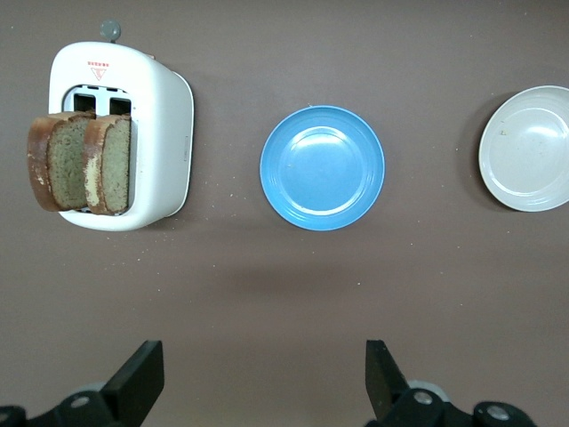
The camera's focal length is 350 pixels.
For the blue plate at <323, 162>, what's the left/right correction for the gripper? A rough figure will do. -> 7 cm right
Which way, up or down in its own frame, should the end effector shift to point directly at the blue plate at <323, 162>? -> up
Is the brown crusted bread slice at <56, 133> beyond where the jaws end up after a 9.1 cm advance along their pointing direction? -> yes
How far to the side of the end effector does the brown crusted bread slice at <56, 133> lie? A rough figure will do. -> 22 cm left
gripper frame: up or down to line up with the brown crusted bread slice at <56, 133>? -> up
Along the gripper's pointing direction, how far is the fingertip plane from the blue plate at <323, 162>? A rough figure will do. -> approx. 41 cm
